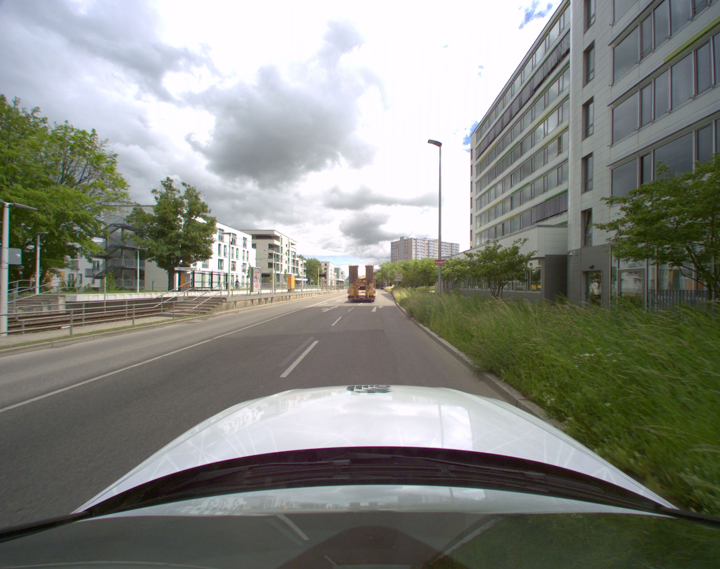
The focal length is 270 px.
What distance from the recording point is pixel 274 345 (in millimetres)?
7085

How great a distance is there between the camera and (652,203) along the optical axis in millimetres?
6055

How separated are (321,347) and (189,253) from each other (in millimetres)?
30190

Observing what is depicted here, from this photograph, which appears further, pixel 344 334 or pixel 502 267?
pixel 502 267

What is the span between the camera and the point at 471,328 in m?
5.66

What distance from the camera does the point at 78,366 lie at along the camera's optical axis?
5.25 metres

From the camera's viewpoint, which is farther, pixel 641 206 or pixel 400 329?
pixel 400 329

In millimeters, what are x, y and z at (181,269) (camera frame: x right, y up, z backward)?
(-19828, 1437, -29083)

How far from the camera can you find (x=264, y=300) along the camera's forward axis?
21763mm

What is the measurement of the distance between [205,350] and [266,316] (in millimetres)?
7715

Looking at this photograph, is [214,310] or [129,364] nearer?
[129,364]

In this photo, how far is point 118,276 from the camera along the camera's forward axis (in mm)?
42169

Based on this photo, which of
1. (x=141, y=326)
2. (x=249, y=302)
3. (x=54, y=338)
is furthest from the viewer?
(x=249, y=302)

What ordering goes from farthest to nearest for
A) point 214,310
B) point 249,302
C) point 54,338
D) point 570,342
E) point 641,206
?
point 249,302
point 214,310
point 54,338
point 641,206
point 570,342

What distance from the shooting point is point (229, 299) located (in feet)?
54.5

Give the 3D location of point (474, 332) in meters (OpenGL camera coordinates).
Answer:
(2.13, -0.94, -5.21)

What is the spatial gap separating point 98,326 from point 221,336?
6192 millimetres

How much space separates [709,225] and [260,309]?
1958 cm

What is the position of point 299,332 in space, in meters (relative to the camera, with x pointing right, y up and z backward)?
(-2.24, -1.65, -9.13)

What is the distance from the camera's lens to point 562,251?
20.1 meters

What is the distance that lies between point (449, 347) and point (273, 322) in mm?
7915

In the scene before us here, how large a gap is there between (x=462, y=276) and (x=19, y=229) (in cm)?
3559

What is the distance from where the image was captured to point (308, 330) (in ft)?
30.7
